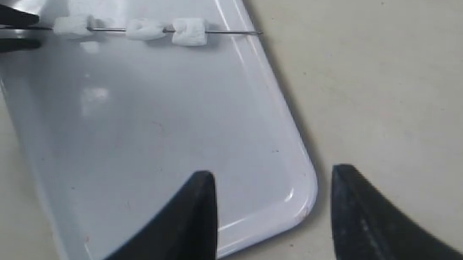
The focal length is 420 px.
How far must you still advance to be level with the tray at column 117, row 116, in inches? ~7.8 inches
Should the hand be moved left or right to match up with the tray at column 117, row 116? left
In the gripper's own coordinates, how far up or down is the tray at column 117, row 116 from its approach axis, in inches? down by 2.4 inches
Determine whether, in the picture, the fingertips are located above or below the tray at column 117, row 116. below
